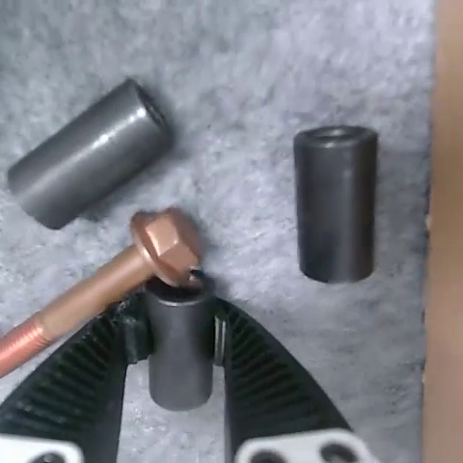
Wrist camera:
(1) Hey, can you tell me if the straight sleeve at (x=336, y=204) is narrower than 3 cm?
Solution: Yep.
(2) In the image, should the copper bolt move up or down to reach the straight sleeve at (x=336, y=204)?
Solution: Up.
(3) Where the tilted sleeve at (x=88, y=155) is the reference, is the straight sleeve at (x=336, y=204) right or left of it in the photo?
Solution: Right.
(4) To get the copper bolt onto the tilted sleeve at (x=88, y=155), is the required image direction down or up?
Solution: Up.
(5) Judging by the photo, is the tilted sleeve at (x=88, y=155) more to the left or more to the right than the dark sleeve at (x=180, y=360)?
Solution: Left.
(6) As seen in the frame, should the straight sleeve at (x=336, y=204) be carried up or down to reach the dark sleeve at (x=180, y=360)?
Solution: Down.
(7) Against the copper bolt, is the straight sleeve at (x=336, y=204) positioned right or left in this shot?
Solution: Right.
